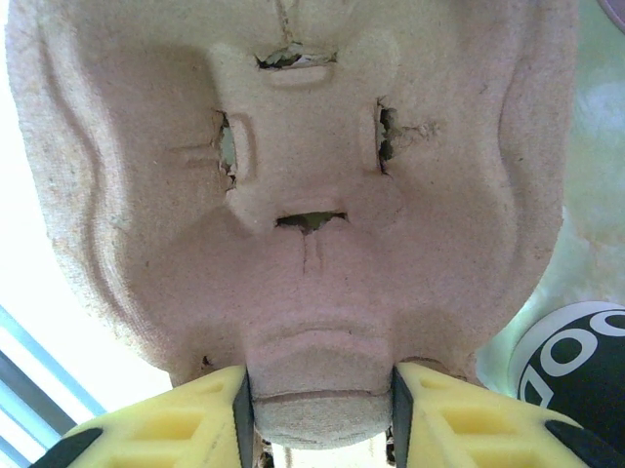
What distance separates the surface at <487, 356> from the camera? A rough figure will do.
15 centimeters

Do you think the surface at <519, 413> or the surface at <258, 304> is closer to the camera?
the surface at <519, 413>

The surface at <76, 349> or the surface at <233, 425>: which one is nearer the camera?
the surface at <233, 425>

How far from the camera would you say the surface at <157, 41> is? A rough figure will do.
9 centimeters

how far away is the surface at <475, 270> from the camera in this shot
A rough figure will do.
8 centimeters

